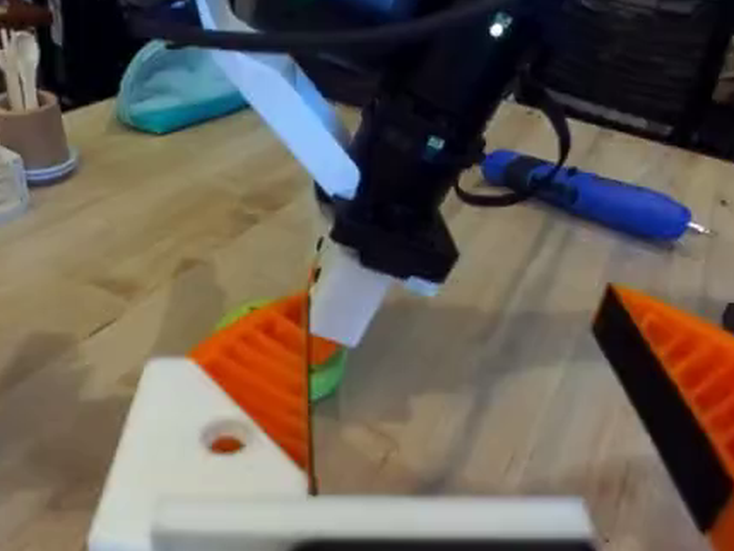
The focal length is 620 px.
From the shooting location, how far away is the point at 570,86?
69.05 inches

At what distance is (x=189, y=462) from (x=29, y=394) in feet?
1.01

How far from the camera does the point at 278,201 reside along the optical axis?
59.8 centimetres

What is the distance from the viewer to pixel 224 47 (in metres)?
0.23

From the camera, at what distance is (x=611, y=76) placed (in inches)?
66.42

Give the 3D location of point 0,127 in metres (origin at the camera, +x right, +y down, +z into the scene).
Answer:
(-0.322, -0.131, 0.520)

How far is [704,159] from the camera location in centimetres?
86.8

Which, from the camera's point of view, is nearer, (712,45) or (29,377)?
(29,377)

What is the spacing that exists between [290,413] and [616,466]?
33.0cm

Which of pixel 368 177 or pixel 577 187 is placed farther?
pixel 577 187

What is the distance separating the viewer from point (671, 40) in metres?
1.58

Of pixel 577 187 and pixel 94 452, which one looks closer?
pixel 94 452

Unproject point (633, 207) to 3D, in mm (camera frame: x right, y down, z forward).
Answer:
(254, -65, 629)

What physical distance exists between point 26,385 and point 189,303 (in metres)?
0.13

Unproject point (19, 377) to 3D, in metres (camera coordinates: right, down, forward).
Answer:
(-0.214, 0.063, 0.365)

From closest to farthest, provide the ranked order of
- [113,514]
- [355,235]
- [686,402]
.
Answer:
[113,514] < [686,402] < [355,235]

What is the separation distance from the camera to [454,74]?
270 millimetres

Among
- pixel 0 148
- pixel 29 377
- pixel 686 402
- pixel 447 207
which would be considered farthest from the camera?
pixel 447 207

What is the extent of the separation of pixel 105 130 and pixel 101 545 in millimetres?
664

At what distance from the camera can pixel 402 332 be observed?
1.527 feet

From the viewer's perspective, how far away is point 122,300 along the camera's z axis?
440mm

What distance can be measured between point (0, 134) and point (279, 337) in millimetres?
505

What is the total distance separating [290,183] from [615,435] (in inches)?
14.81
